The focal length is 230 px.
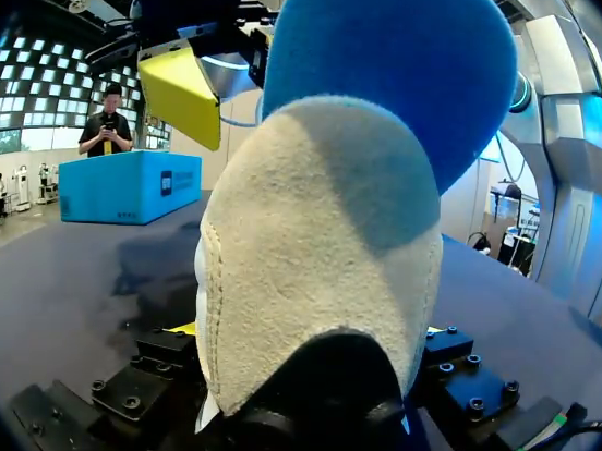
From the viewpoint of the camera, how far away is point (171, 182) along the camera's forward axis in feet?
1.56

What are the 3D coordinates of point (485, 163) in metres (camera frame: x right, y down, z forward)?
(2.234, -0.768, 2.061)

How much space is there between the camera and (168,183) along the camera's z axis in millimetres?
457

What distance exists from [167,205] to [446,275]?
54.9 cm

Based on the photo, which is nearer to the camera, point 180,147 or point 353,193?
point 353,193

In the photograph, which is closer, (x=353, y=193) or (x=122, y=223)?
(x=353, y=193)

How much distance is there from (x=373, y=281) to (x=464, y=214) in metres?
2.82

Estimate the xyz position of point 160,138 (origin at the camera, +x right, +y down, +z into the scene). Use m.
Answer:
(-3.035, -1.886, 4.072)

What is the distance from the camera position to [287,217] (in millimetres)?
47

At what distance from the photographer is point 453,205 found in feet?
7.12

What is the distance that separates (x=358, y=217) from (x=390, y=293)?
0.02m

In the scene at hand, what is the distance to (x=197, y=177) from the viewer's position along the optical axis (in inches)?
26.18

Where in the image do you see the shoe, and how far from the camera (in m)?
[320,238], 0.047 m

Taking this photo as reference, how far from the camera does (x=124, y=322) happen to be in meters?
0.12

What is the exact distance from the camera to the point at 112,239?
0.28m

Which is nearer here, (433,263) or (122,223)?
(433,263)

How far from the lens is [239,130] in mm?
2274

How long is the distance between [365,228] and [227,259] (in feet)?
0.10
